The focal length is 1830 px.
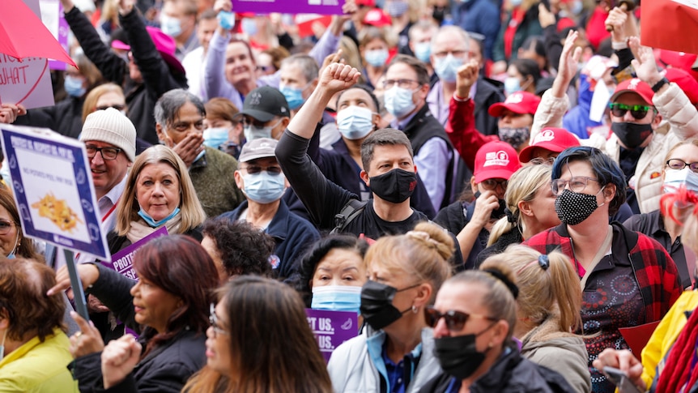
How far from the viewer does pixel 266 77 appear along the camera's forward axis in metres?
19.8

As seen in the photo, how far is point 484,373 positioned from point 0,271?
9.28 ft

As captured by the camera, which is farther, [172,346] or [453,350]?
[172,346]

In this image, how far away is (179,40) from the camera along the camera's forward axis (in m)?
22.8

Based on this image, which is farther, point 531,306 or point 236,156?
point 236,156

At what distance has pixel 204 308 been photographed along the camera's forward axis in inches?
326

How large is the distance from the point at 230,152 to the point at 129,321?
6.77 meters

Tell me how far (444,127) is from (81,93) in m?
5.32

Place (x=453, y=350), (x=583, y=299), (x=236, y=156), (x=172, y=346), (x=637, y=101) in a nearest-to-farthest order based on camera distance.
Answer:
(x=453, y=350), (x=172, y=346), (x=583, y=299), (x=637, y=101), (x=236, y=156)

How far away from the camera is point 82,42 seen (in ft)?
58.8

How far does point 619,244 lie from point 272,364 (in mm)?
3206

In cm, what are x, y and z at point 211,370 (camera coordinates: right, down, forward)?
(-56, 71, 743)

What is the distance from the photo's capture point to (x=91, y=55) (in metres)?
18.4

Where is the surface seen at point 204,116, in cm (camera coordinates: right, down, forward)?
(-116, -64, 1470)

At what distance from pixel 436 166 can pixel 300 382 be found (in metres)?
7.48

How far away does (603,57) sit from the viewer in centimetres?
1831

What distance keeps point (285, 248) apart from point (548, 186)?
1.80 m

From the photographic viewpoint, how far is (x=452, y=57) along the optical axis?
57.1 feet

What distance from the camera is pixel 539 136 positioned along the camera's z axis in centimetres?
1259

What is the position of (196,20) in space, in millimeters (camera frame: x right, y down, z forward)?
(-2111, -2430, 25328)

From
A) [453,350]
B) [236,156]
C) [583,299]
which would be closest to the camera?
[453,350]

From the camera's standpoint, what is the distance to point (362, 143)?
41.5 feet

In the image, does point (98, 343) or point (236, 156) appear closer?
point (98, 343)
